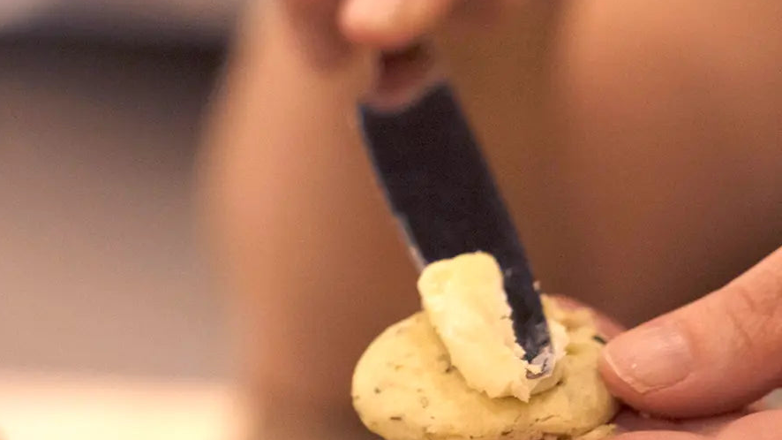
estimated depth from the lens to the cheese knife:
43.3 cm
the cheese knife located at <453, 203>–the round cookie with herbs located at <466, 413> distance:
5.1 cm
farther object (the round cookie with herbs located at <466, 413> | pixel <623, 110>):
pixel <623, 110>
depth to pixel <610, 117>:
63.9 cm
